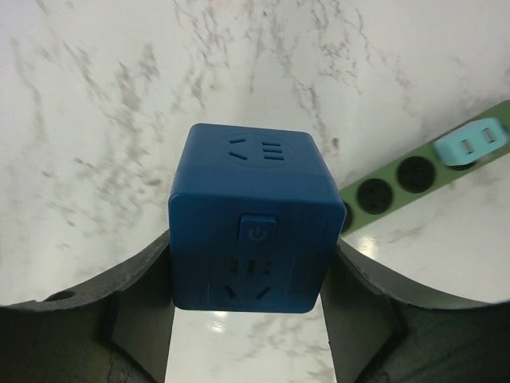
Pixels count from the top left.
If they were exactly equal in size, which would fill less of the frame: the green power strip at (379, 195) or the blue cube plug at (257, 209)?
The green power strip

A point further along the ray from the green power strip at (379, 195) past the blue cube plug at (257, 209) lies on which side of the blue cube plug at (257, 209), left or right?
Left

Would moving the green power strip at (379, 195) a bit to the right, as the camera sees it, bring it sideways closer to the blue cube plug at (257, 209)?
No

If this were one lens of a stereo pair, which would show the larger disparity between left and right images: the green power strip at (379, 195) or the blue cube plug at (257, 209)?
The blue cube plug

